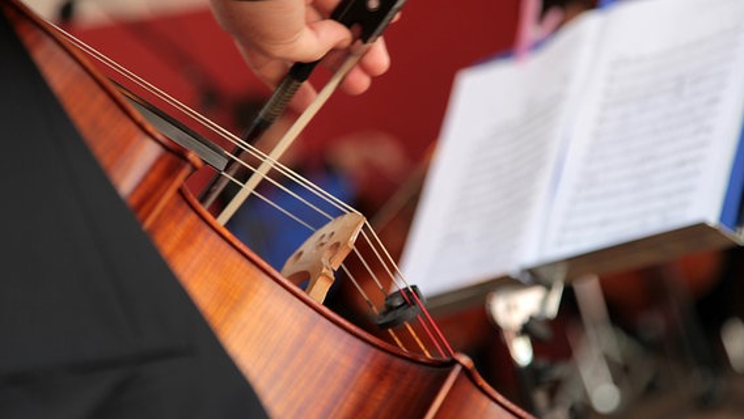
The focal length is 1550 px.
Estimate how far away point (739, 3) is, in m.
1.325
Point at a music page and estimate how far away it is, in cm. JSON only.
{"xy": [493, 168], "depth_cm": 143.4}
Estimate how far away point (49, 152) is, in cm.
79.0
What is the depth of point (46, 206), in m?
0.785
